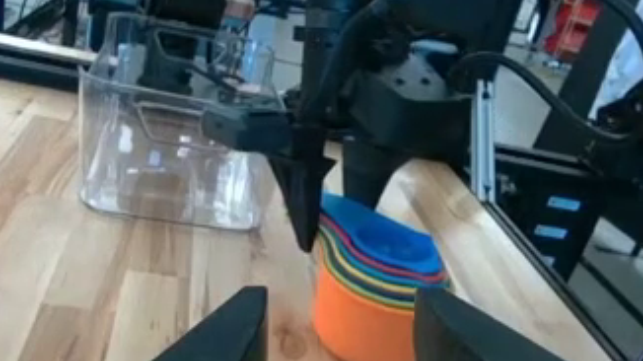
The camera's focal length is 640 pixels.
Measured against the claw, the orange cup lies right.
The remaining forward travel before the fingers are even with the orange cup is 24.5 cm.
